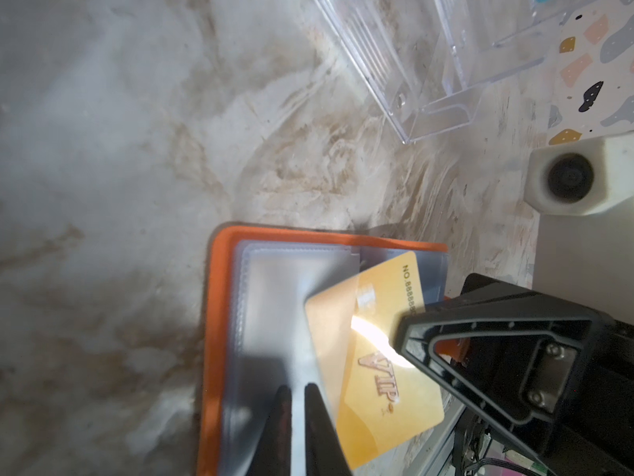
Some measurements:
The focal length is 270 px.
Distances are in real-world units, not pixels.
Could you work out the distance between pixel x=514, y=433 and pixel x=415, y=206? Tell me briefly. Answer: Going straight from pixel x=514, y=433 to pixel x=415, y=206 covers 5 in.
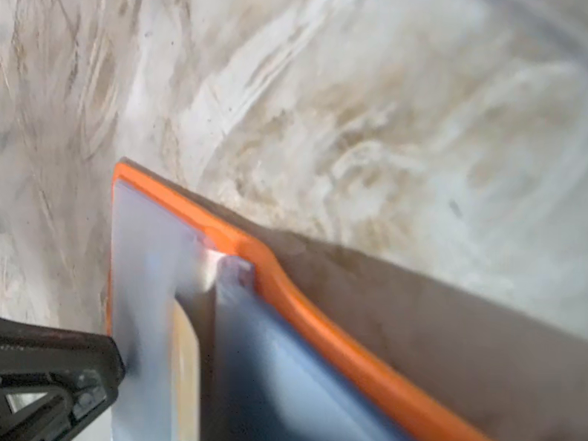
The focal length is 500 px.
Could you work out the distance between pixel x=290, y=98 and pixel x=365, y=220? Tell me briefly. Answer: Going straight from pixel x=290, y=98 to pixel x=365, y=220 covers 1 in.
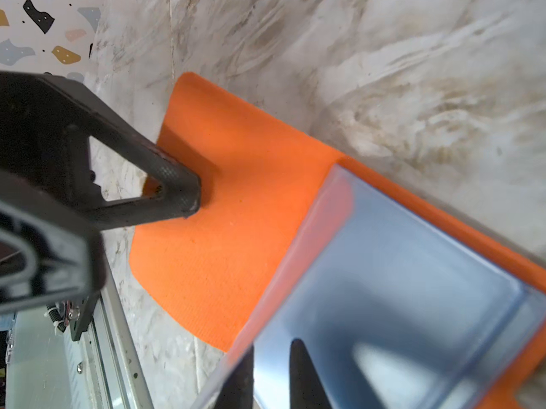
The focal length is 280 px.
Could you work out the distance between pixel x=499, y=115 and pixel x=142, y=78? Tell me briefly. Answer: Going straight from pixel x=499, y=115 to pixel x=142, y=78 covers 12 in.
